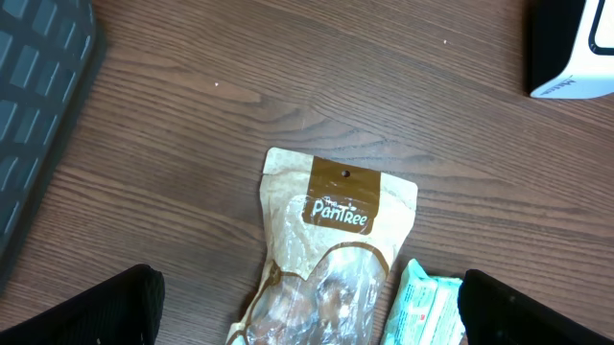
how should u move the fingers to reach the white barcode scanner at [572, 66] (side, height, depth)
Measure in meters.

Right 0.238 metres, up 0.036 metres and forward 0.222 metres.

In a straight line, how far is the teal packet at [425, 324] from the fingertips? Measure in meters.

~0.247 metres.

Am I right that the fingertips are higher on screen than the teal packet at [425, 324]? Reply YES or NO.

YES.

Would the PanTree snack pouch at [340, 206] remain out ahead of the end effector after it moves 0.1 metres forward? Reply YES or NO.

YES.

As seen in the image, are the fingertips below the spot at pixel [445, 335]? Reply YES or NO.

NO.

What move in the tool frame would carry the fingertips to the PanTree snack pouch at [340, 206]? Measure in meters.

Right 0.030 metres, down 0.080 metres and forward 0.171 metres.

